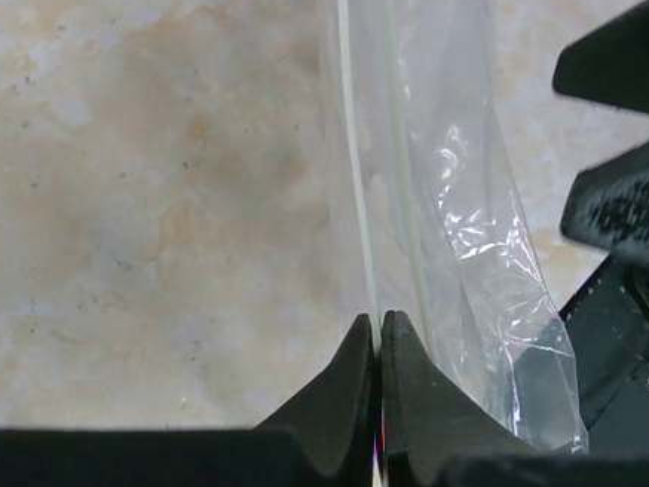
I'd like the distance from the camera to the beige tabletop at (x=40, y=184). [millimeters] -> It's 283 mm away.
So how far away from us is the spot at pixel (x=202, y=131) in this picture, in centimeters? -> 31.2 cm, roughly.
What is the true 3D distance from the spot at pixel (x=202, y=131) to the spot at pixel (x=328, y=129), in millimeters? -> About 66 mm.
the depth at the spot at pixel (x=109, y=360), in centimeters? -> Depth: 28.6 cm.
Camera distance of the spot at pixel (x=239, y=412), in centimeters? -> 30.6 cm from the camera.
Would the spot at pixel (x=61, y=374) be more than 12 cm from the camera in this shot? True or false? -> True.
